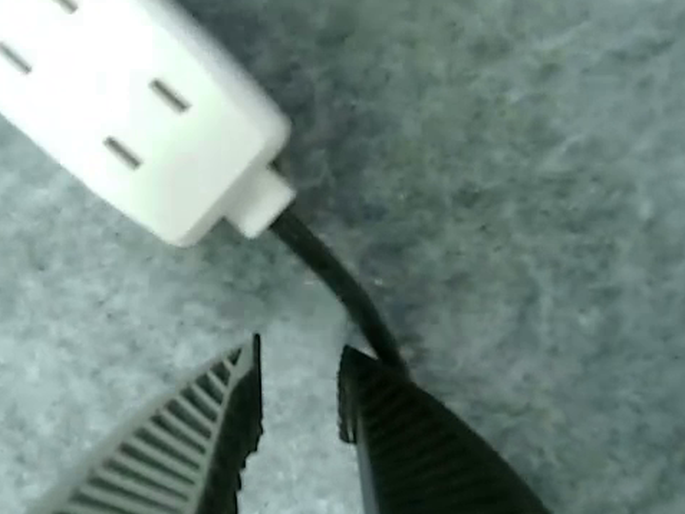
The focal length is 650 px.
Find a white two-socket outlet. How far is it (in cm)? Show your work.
Location: (75, 46)
Endpoints: (70, 171), (196, 23)
Span in the image = sqrt((196 - 70)^2 + (171 - 23)^2) = 194 px
True span: about 2.9 cm
Distance = focal length * true span / span in the image = 650 * 2.9 / 194 = 9.7 cm
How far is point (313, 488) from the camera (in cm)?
13.0
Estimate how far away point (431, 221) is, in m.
0.114
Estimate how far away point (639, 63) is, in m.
0.105
